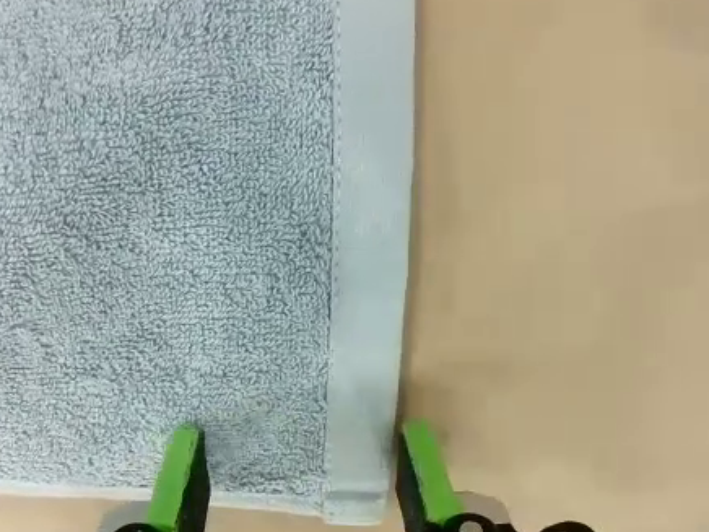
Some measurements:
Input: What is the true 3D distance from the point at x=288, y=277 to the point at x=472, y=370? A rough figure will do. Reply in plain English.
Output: About 2 in, straight-line.
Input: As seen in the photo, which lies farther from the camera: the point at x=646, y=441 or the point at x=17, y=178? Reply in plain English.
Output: My answer is the point at x=646, y=441.
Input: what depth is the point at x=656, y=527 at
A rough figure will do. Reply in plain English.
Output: Maybe 7 in.
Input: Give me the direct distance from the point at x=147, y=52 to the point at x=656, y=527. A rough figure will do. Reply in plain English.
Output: Straight line: 8 in.
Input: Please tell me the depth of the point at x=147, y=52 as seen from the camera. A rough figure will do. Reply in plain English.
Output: Estimated at 5 in.
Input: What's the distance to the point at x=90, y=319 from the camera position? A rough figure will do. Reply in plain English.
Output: About 6 in.
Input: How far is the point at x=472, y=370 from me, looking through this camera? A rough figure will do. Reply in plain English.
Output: About 6 in from the camera.
